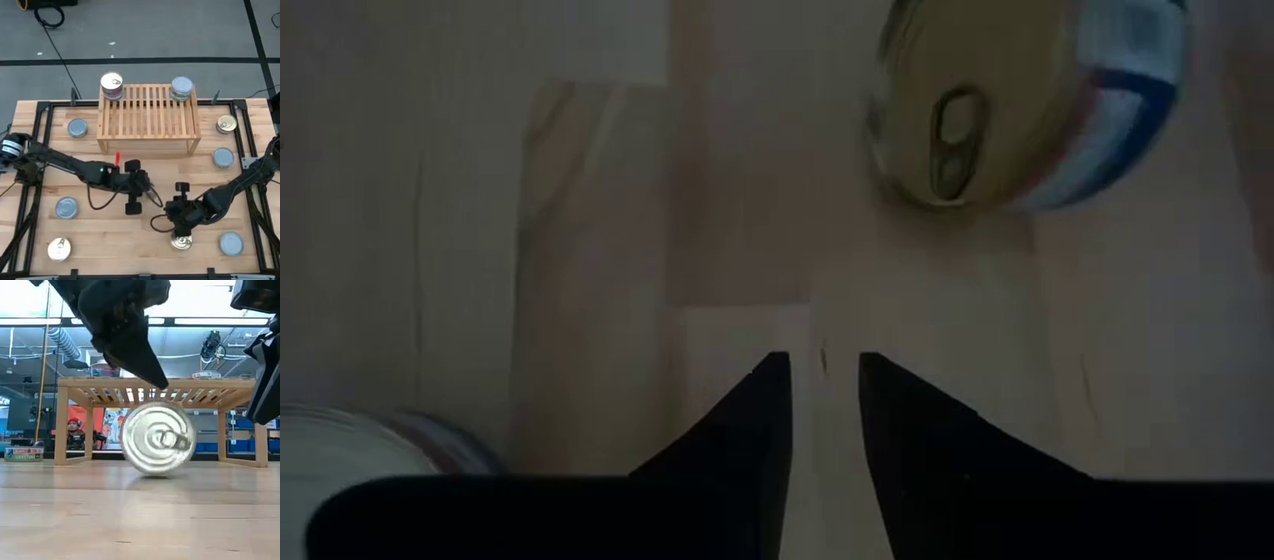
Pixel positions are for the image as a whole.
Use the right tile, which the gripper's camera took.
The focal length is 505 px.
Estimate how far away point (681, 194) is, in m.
0.172
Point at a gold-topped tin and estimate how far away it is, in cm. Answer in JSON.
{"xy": [1011, 109], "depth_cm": 13.2}
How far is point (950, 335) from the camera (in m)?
0.180
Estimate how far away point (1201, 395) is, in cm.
19.6
